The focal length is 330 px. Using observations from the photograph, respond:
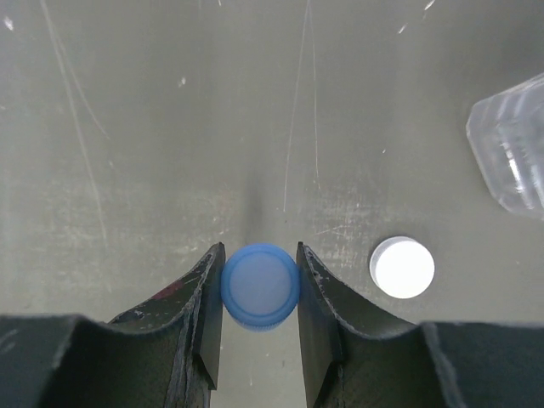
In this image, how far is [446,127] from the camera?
218 mm

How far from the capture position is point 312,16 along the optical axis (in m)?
0.210

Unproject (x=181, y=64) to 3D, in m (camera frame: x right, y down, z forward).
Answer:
(-0.058, -0.091, 0.212)

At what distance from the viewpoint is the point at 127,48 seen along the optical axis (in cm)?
21.0

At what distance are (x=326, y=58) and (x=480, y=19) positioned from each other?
10.2 cm

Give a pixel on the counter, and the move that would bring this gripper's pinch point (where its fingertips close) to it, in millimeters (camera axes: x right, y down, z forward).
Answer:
(153, 127), offset (-73, -71, 67)

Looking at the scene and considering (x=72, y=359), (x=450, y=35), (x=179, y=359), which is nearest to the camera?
(x=72, y=359)

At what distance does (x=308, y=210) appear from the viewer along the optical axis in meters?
0.223

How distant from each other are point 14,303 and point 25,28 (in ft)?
0.596

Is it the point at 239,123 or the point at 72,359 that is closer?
the point at 72,359

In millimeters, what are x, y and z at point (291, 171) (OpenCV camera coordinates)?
(13, -23, 220)

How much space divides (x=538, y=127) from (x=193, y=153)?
19.3cm

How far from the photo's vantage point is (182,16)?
0.209m

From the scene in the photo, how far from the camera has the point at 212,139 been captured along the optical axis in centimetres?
21.7

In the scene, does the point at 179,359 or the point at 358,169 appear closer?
the point at 179,359

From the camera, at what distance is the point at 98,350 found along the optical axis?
0.129ft

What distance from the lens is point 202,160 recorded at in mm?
219

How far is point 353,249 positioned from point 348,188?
0.042m
